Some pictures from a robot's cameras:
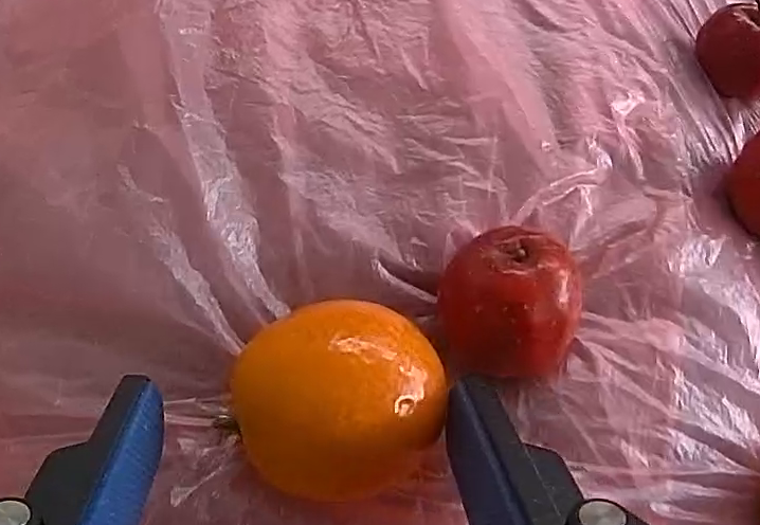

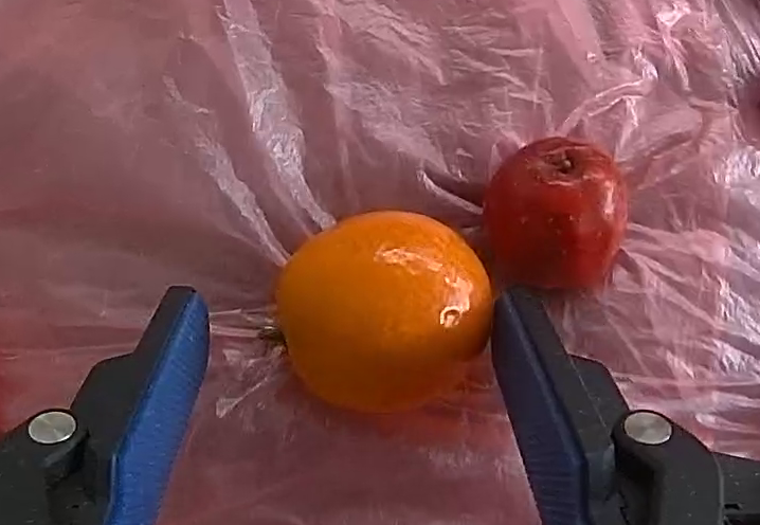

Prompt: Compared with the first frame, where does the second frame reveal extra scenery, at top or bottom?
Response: bottom

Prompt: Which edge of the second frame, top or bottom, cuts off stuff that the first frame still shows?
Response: top

